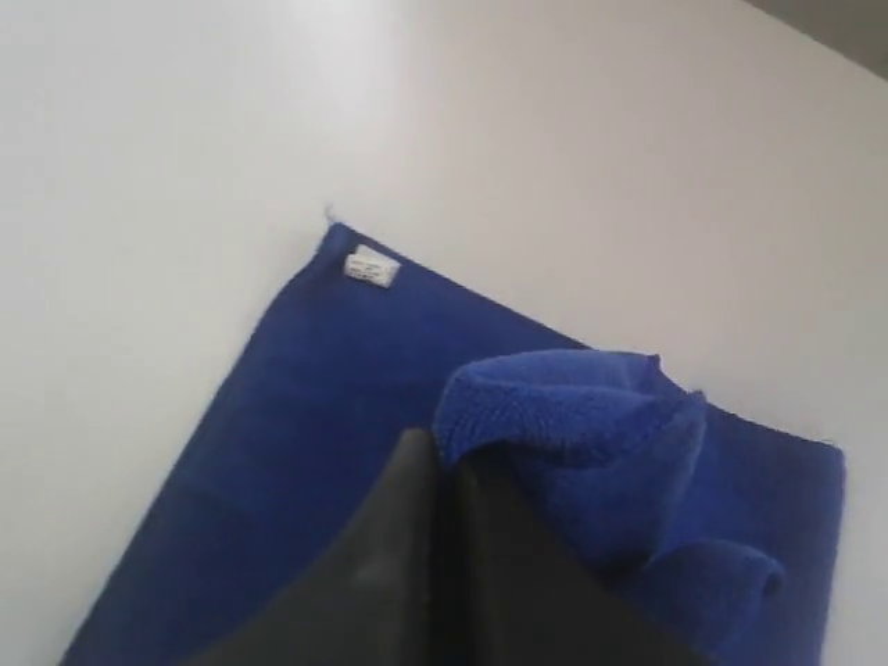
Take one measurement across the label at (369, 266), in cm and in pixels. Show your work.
Real size ≈ 3.0 cm
Opposite edges: (348, 256), (394, 278)
Apparent size = √((394 − 348)² + (278 − 256)²) = 51 px
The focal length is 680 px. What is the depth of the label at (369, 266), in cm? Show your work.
Distance = focal length × real size ÷ apparent size = 680 × 3.0 ÷ 51 = 40.0 cm
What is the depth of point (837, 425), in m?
0.37
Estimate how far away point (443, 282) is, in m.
0.39
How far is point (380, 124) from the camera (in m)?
0.43
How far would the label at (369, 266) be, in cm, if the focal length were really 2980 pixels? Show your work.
Distance = focal length × real size ÷ apparent size = 2980 × 3.0 ÷ 51 = 175.3 cm
